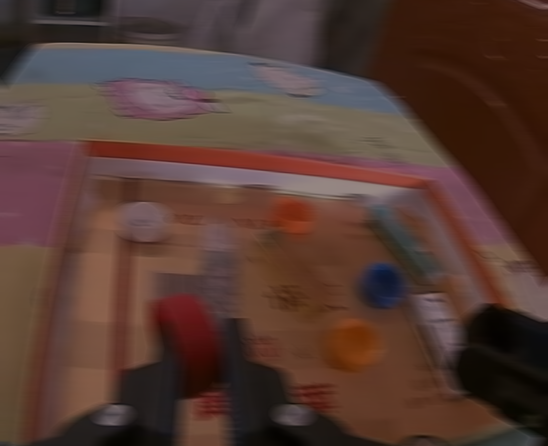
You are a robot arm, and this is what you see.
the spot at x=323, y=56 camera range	160.0cm
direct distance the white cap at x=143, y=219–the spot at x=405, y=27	92.4cm
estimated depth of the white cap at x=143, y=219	26.3cm
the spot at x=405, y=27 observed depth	93.8cm
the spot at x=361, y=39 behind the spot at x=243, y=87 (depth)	98.5cm
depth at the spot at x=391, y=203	37.3cm
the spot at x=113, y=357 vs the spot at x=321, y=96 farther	the spot at x=321, y=96
